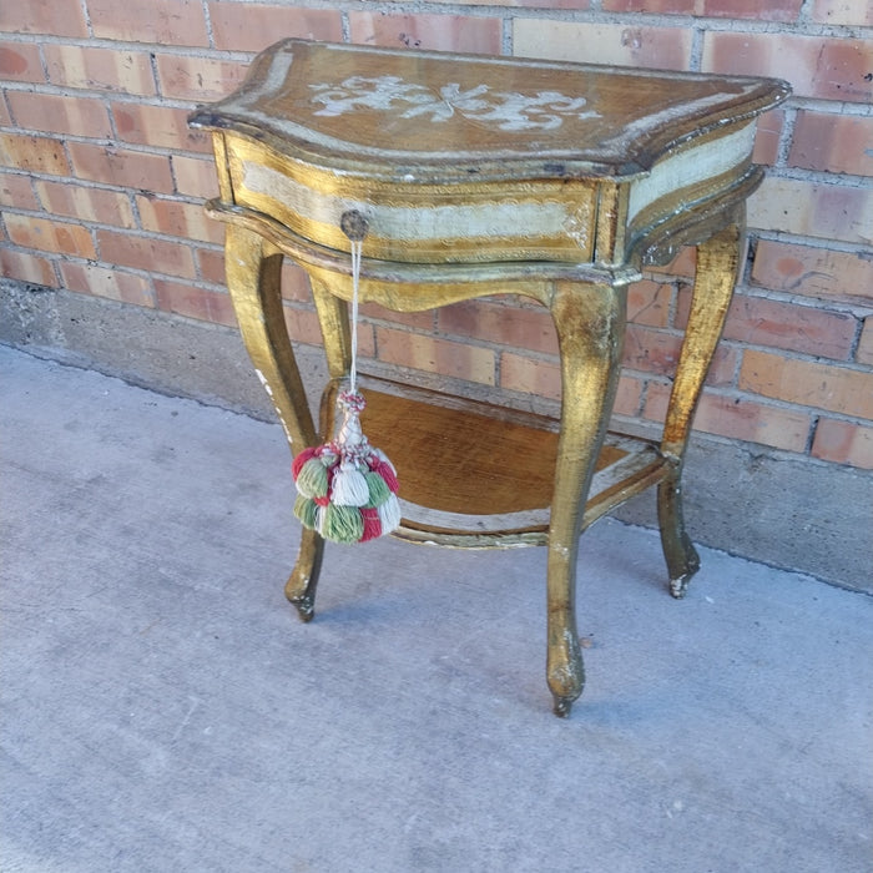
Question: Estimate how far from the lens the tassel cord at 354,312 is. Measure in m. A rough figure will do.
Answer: 1.21 m

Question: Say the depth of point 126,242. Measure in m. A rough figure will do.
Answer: 1.98 m

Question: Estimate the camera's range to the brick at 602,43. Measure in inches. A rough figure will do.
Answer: 57 in

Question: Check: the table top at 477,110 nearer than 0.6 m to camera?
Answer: no

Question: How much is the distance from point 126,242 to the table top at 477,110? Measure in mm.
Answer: 880 mm

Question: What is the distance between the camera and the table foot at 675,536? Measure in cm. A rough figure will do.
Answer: 157 cm

